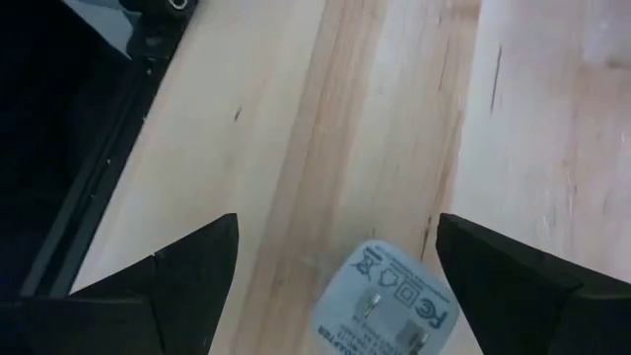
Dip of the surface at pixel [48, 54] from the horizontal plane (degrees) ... 2
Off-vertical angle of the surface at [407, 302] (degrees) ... 86
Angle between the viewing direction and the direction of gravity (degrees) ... 16
